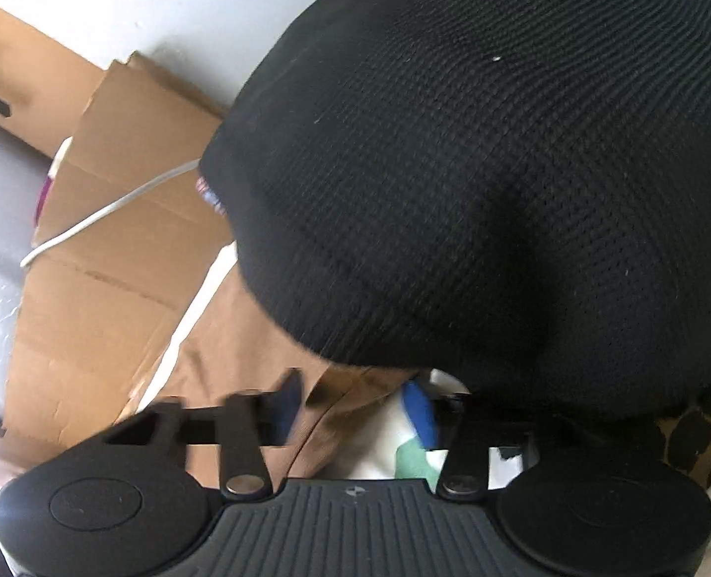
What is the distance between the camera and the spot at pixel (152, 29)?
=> 24.5 cm.
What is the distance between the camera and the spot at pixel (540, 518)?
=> 4.4 cm.
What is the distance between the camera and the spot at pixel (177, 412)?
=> 8.0 cm.
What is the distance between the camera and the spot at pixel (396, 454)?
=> 14.4 cm.
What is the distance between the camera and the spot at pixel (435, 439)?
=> 8.8 cm.
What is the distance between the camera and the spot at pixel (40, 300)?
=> 35.5 cm.
